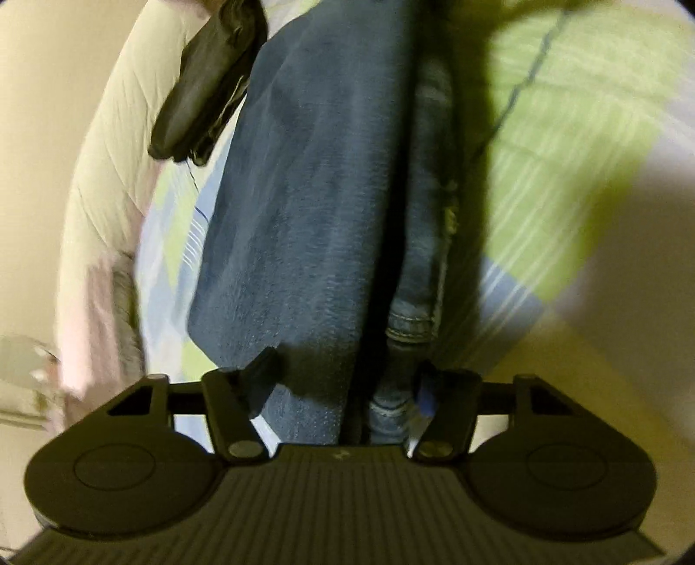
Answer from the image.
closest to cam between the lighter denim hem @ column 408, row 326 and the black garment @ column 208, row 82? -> lighter denim hem
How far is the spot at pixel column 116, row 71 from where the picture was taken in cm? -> 50.7
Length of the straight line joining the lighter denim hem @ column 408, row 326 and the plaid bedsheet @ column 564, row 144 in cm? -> 11.1
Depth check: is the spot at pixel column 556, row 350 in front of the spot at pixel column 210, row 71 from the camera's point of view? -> Yes
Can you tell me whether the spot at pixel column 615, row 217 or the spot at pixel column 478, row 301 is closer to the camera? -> spot at pixel column 615, row 217
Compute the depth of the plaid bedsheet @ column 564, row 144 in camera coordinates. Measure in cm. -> 11.2
